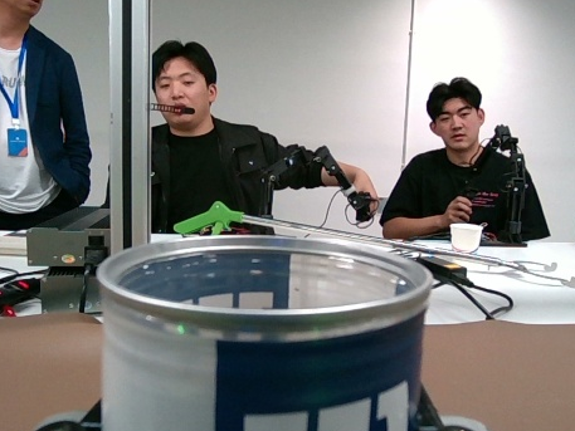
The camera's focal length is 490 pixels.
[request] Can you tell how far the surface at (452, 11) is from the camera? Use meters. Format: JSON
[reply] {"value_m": 3.60}
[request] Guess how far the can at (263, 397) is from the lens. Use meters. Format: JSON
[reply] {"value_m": 0.09}
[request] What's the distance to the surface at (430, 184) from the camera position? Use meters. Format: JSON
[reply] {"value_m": 1.76}
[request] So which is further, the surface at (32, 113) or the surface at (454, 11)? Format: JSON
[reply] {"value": "surface at (454, 11)"}
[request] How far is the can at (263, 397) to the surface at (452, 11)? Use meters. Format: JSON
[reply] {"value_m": 4.04}
